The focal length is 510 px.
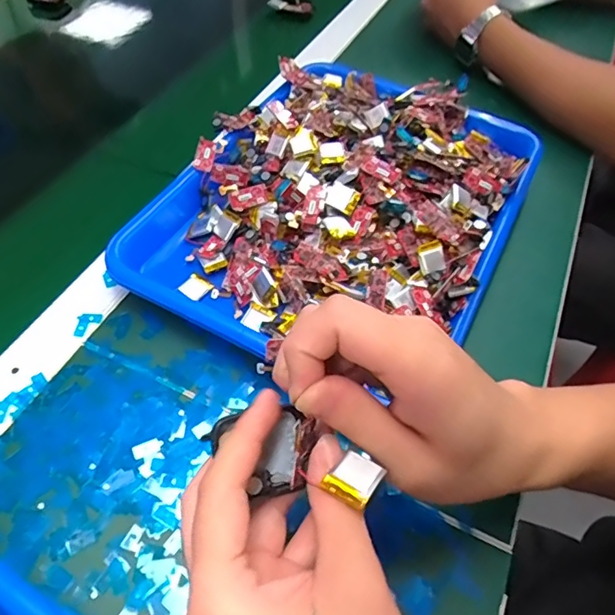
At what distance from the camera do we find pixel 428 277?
1.148 ft

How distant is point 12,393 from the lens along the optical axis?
12.70 inches

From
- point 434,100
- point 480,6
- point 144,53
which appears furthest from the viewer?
point 144,53

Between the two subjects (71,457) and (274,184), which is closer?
(71,457)

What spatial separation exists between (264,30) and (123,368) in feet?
3.45

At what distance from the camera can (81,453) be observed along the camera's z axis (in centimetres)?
30.4

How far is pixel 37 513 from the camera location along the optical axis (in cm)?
28.3

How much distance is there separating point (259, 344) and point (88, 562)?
0.15m

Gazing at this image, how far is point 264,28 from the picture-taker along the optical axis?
3.761 feet

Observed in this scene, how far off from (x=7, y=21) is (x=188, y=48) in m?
0.90

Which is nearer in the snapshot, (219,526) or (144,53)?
(219,526)

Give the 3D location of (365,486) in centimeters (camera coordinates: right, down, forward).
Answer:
(2.3, 7.1, 20.0)

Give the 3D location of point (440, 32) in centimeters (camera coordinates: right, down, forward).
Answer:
(16.2, -33.5, 61.8)

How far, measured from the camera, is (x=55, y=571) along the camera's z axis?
0.878ft

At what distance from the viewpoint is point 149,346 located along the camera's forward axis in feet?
1.15

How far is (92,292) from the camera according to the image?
0.38 m

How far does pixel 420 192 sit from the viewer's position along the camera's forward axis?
374 millimetres

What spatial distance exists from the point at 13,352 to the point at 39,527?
12.3 centimetres

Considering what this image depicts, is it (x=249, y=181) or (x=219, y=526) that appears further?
(x=249, y=181)

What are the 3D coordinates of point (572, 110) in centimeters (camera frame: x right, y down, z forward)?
(29.1, -21.6, 55.6)

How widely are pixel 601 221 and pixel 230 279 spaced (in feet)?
1.92

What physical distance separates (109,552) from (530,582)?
0.31 m

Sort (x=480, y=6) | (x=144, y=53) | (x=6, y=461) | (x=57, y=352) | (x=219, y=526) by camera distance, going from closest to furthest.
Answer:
(x=219, y=526) → (x=6, y=461) → (x=57, y=352) → (x=480, y=6) → (x=144, y=53)
